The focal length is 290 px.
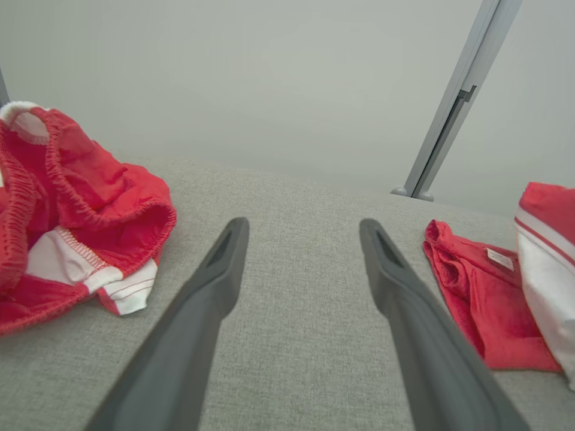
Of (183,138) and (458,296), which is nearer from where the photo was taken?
(458,296)

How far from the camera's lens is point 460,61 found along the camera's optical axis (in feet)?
1.776

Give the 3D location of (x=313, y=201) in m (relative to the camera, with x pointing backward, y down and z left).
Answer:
(-0.361, -0.017, -0.032)

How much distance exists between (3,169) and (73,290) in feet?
0.273

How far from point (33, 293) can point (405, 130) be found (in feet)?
2.137

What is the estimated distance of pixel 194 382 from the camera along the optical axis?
2.53 inches

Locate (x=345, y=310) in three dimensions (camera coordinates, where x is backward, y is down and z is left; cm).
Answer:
(-22.9, 7.5, -4.5)

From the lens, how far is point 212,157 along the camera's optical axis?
0.730m

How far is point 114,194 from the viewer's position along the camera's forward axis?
252 millimetres

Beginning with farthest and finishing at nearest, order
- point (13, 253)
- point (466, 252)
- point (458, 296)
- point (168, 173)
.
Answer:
point (168, 173) > point (466, 252) > point (458, 296) > point (13, 253)

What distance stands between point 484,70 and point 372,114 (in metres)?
0.237

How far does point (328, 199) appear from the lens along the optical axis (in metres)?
0.375

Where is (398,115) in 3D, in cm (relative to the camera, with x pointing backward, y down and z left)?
(-61.6, -21.7, -24.0)

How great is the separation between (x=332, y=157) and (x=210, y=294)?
64.6 cm

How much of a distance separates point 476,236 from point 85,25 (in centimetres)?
80.1

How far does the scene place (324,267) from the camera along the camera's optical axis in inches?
10.41

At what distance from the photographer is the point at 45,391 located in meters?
0.169

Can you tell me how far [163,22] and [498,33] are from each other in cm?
64.8

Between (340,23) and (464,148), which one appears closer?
(340,23)

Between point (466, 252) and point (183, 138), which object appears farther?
point (183, 138)

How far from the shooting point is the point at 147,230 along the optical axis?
0.784 ft

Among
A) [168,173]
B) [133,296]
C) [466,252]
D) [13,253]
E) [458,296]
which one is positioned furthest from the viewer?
[168,173]

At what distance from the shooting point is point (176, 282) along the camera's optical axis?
23.4 centimetres
